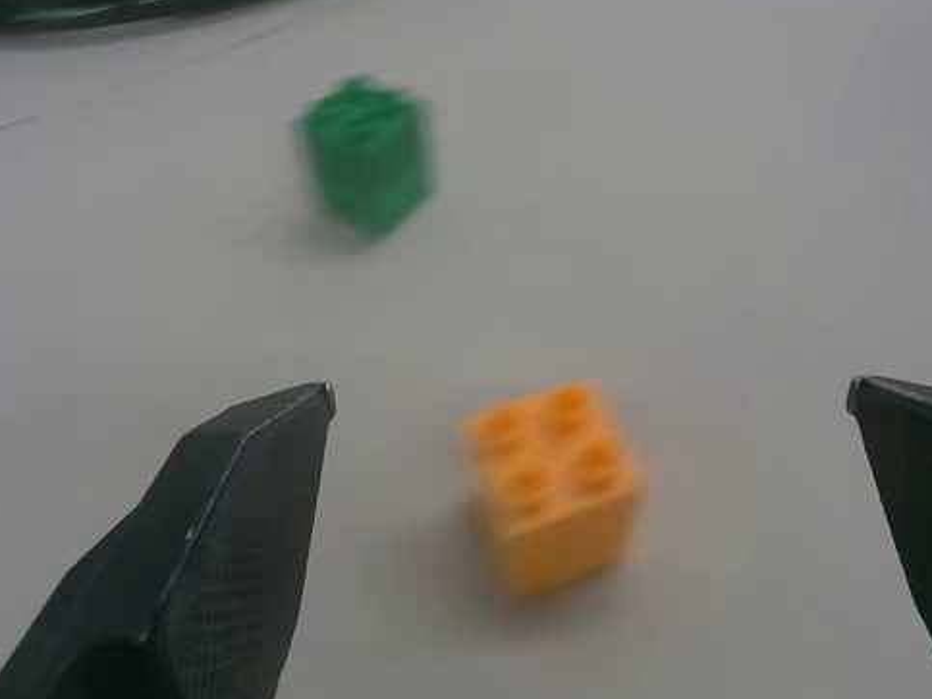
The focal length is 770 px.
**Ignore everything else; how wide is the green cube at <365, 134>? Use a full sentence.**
The breadth of the green cube at <365, 134> is about 36 mm.

